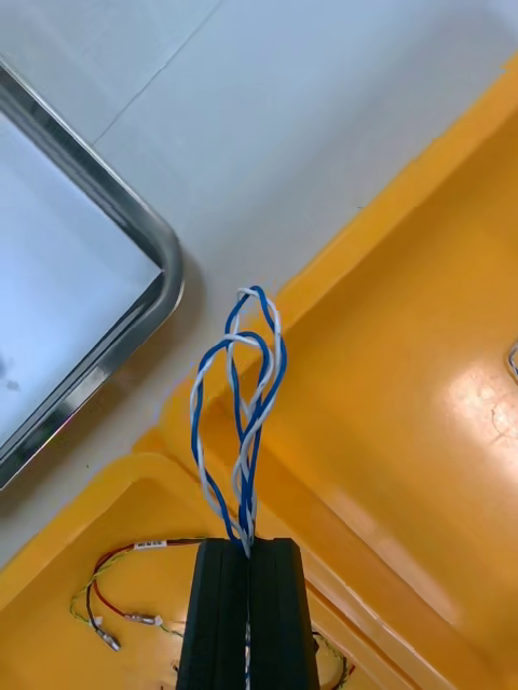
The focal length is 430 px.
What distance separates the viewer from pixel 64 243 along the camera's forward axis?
0.885 ft

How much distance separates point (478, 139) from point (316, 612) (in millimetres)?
256

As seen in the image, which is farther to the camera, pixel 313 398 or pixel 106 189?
pixel 313 398

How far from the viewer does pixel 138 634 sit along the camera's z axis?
310 mm

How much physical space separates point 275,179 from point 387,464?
20.0cm

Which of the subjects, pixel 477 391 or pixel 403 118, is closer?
pixel 403 118

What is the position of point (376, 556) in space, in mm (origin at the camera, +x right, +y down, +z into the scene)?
(87, 147, 292)

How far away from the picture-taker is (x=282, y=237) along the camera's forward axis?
0.269m

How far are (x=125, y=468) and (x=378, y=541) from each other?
0.185 m

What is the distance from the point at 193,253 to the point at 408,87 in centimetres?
16.3

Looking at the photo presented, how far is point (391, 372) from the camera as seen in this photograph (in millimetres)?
276

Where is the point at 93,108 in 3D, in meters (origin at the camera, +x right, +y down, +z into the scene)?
(-0.096, -0.146, 0.259)

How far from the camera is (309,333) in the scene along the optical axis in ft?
0.901

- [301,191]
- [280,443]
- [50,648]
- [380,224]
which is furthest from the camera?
[50,648]

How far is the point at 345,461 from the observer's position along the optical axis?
0.939ft

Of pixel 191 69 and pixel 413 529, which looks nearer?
pixel 191 69

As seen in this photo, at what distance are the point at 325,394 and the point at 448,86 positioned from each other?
0.201m

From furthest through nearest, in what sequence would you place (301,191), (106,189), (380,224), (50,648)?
(50,648) → (301,191) → (106,189) → (380,224)

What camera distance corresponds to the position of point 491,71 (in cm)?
24.8

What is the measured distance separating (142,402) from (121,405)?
1.5 centimetres

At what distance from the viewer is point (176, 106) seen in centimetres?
25.8

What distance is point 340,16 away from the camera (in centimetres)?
24.7

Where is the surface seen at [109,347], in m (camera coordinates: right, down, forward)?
(-0.084, 0.002, 0.253)
